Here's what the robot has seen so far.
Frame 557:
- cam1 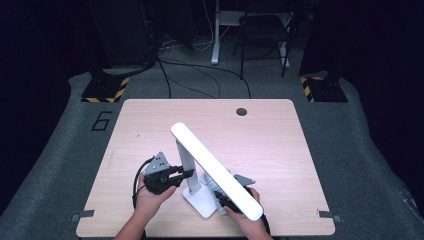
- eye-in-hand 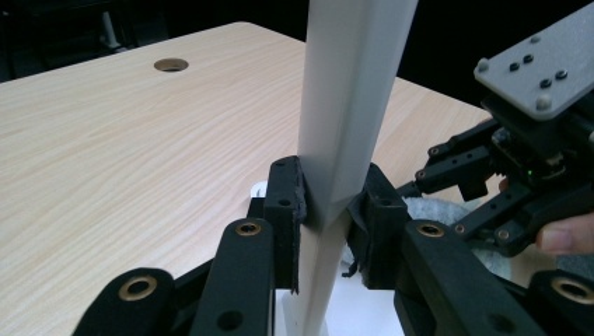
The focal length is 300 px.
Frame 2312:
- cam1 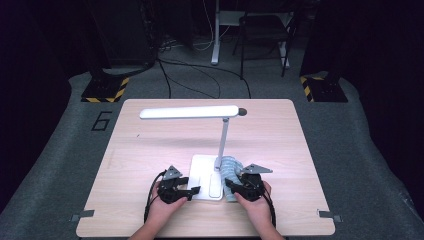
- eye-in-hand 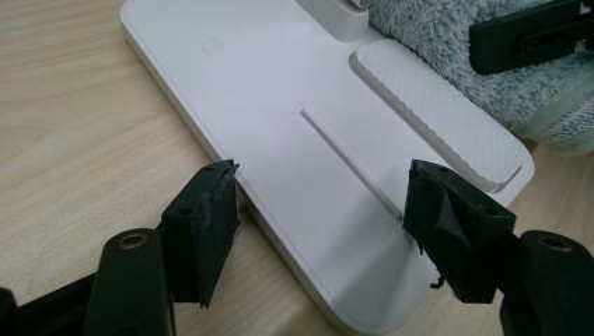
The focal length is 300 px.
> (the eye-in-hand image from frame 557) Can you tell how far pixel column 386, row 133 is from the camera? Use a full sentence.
Pixel column 386, row 133 has a depth from the camera of 15.1 in.
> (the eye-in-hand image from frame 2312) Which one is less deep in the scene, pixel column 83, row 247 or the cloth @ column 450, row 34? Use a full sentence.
Of pixel column 83, row 247 and the cloth @ column 450, row 34, nearest the camera position is pixel column 83, row 247.
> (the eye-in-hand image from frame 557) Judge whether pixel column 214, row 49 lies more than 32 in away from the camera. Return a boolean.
false
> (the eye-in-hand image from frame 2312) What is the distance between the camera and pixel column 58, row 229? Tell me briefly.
The depth of pixel column 58, row 229 is 3.6 in.
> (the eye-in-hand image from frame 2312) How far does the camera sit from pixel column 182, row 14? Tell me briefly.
The depth of pixel column 182, row 14 is 5.2 in.
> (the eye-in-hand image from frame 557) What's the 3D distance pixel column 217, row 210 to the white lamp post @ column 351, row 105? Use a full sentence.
Measured in 3D, the distance from pixel column 217, row 210 to the white lamp post @ column 351, row 105 is 8.5 in.
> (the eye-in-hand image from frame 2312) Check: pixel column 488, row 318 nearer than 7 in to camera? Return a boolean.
true
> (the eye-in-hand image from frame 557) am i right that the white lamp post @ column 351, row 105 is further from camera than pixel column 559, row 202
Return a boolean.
false
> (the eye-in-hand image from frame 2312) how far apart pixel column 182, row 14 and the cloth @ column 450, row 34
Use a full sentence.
The actual distance between pixel column 182, row 14 and the cloth @ column 450, row 34 is close to 4.8 in.
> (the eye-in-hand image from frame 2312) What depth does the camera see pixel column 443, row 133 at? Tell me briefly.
The scene depth at pixel column 443, row 133 is 4.8 in.
